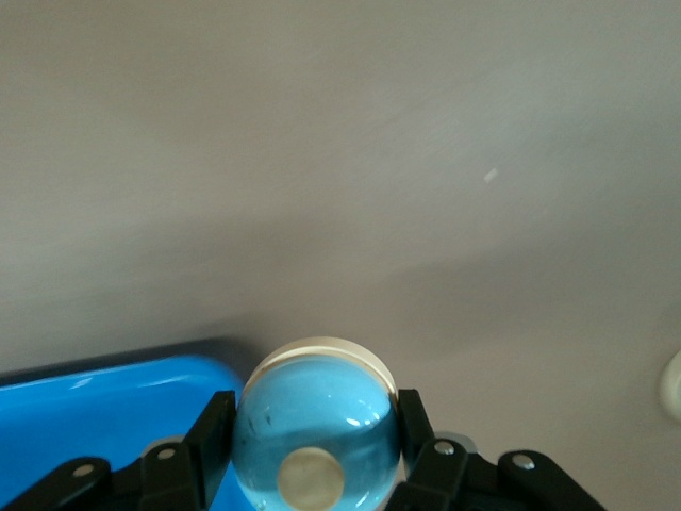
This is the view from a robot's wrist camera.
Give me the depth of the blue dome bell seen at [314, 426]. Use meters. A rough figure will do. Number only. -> 0.13
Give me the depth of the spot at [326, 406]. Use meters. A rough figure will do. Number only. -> 0.13
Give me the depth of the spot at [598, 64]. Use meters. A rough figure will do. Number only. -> 0.26
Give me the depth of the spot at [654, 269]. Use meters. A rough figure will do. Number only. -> 0.29
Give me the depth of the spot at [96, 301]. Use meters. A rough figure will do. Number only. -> 0.27
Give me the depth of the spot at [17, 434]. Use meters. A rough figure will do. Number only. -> 0.28
